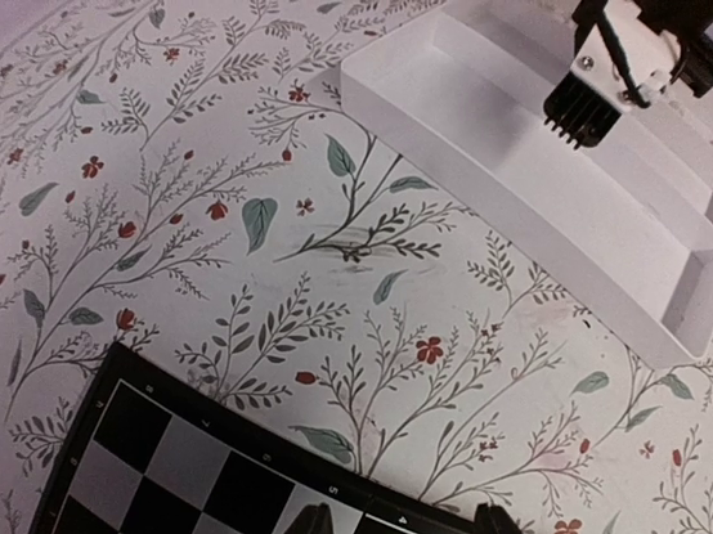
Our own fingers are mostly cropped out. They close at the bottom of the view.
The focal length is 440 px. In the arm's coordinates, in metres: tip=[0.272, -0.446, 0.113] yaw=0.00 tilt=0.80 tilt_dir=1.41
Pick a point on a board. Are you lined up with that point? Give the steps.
Board: at (170, 494)
Spot straight below the gripper: (370, 491)
Offset right in the picture: about -0.089 m
Offset up in the picture: about -0.008 m
Picture right, in the arm's axes = (cos(yaw), sin(yaw)) = (cos(0.00), sin(0.00)) = (1.000, 0.000)
Picture up, in the arm's axes = (-sin(yaw), cos(yaw)) = (0.000, 1.000)
Move = offset right * picture right + offset up * picture up = -0.089 * (1.000, 0.000) + (-0.008) * (0.000, 1.000) = (-0.089, -0.008) m
Goal = tip + move = (0.272, -0.446) + (-0.089, -0.008) = (0.183, -0.454) m
Distance to move = sqrt((-0.089)^2 + (-0.008)^2) = 0.089 m
Lined up (within 0.02 m)? 0.089 >= 0.02, so no
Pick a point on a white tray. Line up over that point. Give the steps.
White tray: at (633, 219)
Spot straight below the gripper: (370, 491)
Offset right in the picture: about 0.172 m
Offset up in the picture: about 0.159 m
Picture right, in the arm's axes = (cos(yaw), sin(yaw)) = (cos(0.00), sin(0.00)) = (1.000, 0.000)
Picture up, in the arm's axes = (-sin(yaw), cos(yaw)) = (0.000, 1.000)
Move = offset right * picture right + offset up * picture up = 0.172 * (1.000, 0.000) + 0.159 * (0.000, 1.000) = (0.172, 0.159) m
Goal = tip + move = (0.272, -0.446) + (0.172, 0.159) = (0.444, -0.287) m
Distance to move = sqrt(0.172^2 + 0.159^2) = 0.234 m
Already lined up (within 0.02 m)? 0.234 >= 0.02, so no
